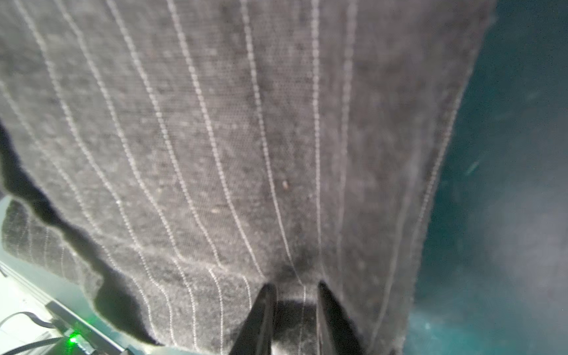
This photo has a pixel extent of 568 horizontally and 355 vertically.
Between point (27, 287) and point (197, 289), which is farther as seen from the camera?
point (27, 287)

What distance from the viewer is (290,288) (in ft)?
0.312

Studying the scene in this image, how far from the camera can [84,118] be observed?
0.066 metres

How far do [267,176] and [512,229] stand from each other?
2.67 inches

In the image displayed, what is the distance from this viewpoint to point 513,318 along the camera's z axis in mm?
66

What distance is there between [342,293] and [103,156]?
93 mm

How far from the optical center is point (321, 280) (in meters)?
0.090

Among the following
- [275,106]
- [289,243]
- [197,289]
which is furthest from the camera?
[197,289]

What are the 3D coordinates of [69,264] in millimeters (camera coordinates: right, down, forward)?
(-143, 54, 153)

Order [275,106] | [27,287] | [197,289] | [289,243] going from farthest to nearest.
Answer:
1. [27,287]
2. [197,289]
3. [289,243]
4. [275,106]

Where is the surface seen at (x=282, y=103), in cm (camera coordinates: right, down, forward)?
(0.0, -1.8, 5.6)

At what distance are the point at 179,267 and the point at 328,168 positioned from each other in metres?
0.093

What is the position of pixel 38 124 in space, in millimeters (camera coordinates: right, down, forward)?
(-76, -15, 71)

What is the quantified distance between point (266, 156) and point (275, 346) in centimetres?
8.8

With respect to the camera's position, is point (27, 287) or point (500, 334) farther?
point (27, 287)

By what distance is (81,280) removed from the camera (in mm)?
151

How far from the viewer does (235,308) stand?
117 millimetres

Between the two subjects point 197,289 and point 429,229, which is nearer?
point 429,229

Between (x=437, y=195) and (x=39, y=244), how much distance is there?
0.224 metres

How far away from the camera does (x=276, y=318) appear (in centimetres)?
10.1

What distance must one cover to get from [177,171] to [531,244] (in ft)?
0.338

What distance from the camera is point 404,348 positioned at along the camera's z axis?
0.092 metres

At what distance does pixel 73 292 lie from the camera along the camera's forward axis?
0.307 m
